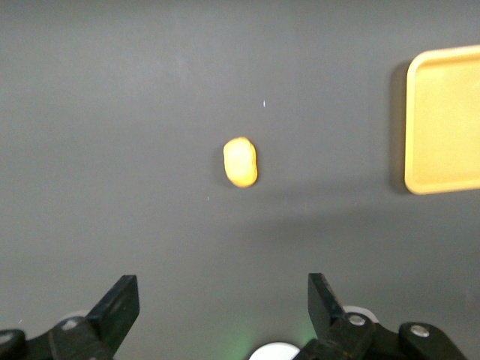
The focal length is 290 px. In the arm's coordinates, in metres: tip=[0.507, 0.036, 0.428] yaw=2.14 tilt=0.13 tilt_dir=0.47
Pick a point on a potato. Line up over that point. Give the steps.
Potato: at (241, 162)
Going straight down, the gripper lands at: (239, 170)
Gap right in the picture ≈ 0.003 m
Gap up in the picture ≈ 0.016 m
Picture right, in the arm's axes = (cos(yaw), sin(yaw)) = (cos(2.14), sin(2.14)) = (-0.539, 0.842)
Picture up, in the arm's axes = (-sin(yaw), cos(yaw)) = (-0.842, -0.539)
Move = gap right * picture right + gap up * picture up = 0.003 * (-0.539, 0.842) + 0.016 * (-0.842, -0.539) = (-0.015, -0.006) m
New position = tip + move = (0.507, 0.036) + (-0.015, -0.006) = (0.492, 0.030) m
Length of the move = sqrt((-0.015)^2 + (-0.006)^2) = 0.016 m
Already lined up (within 0.02 m)? 0.016 < 0.02, so yes
